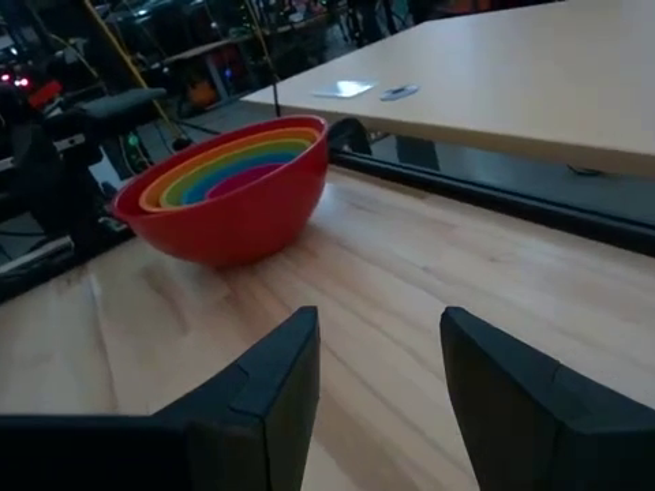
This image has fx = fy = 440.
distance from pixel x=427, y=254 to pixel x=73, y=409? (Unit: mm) 347
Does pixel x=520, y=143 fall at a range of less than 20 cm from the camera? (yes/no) no
